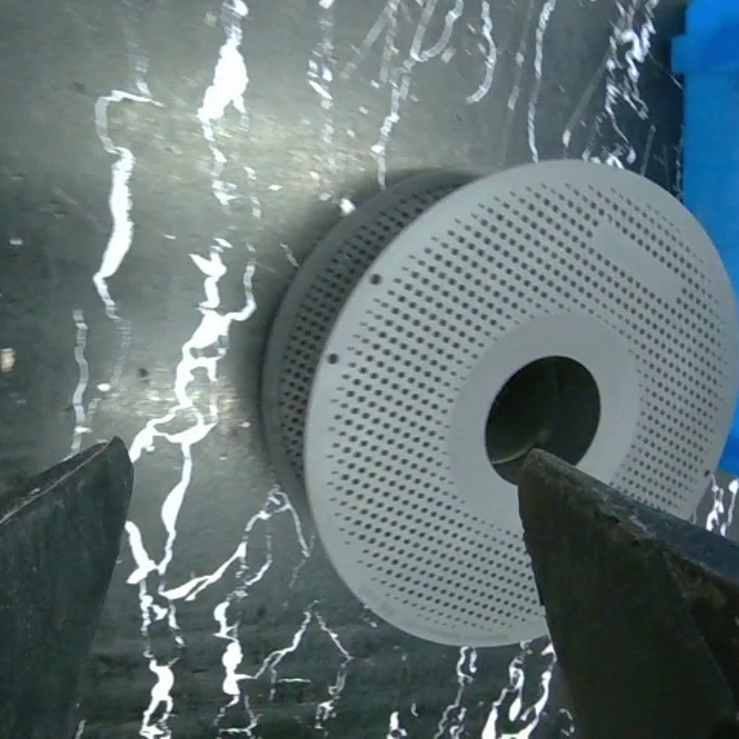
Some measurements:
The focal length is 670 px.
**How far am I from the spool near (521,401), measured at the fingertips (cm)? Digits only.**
19.5

